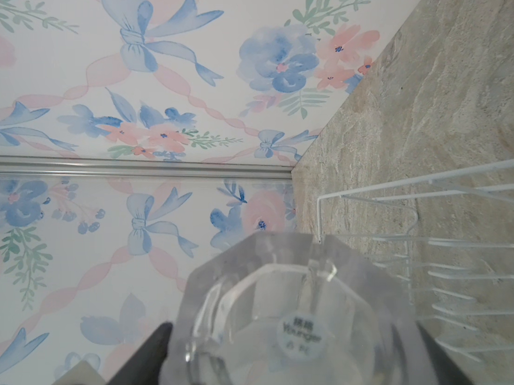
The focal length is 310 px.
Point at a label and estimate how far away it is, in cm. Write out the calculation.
Position in the image: (301, 340)
Endpoints: (276, 336), (323, 336)
Size in pixels = 323 - 276 = 47 px
Actual size ≈ 1.1 cm
Depth = focal length * actual size / size in pixels = 310 * 1.1 / 47 = 7.3 cm
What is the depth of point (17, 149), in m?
0.681
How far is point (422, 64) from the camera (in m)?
0.406
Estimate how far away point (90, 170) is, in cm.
74.2
